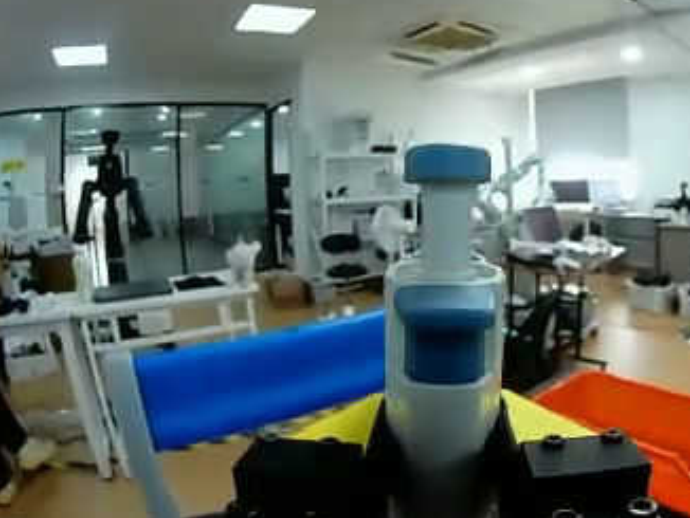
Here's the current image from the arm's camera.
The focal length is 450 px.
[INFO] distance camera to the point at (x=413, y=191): 16.7 feet
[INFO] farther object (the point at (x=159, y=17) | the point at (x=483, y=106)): the point at (x=483, y=106)
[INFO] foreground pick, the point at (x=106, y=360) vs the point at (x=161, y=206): the point at (x=106, y=360)
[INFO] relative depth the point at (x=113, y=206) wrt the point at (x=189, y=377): 8.0 feet
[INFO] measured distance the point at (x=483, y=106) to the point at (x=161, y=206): 15.1 feet
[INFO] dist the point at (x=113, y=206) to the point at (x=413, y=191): 11.0 feet
